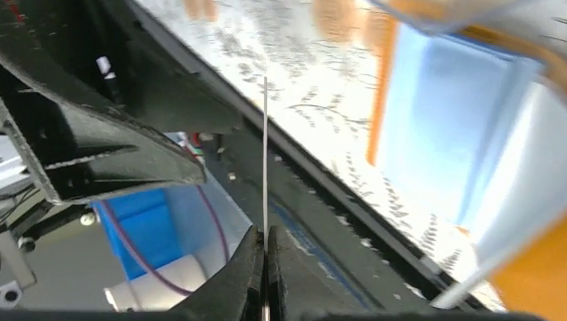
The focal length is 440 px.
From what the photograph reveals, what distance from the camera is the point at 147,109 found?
0.26 metres

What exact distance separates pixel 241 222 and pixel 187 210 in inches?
9.17

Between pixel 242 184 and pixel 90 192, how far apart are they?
0.26m

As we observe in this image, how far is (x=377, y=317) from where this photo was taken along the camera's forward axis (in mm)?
34

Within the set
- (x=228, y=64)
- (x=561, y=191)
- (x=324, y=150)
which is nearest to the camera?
(x=561, y=191)

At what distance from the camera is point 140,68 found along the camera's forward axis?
0.25 meters

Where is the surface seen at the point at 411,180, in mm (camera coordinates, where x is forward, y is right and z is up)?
(246, 72, -11)

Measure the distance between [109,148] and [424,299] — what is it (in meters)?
0.21

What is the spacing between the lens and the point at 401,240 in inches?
11.25

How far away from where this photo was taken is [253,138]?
414 millimetres

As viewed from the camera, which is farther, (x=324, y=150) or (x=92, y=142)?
(x=324, y=150)

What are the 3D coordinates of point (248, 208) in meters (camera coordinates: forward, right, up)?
(0.476, -0.039, -0.053)

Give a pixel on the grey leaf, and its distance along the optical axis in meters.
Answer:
[544, 165], 0.161 meters

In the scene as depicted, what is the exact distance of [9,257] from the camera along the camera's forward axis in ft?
2.68

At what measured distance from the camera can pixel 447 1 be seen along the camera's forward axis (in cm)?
20.1

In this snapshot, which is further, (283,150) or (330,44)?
(283,150)

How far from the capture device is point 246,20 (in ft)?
1.16

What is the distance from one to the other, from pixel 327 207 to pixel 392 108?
128mm
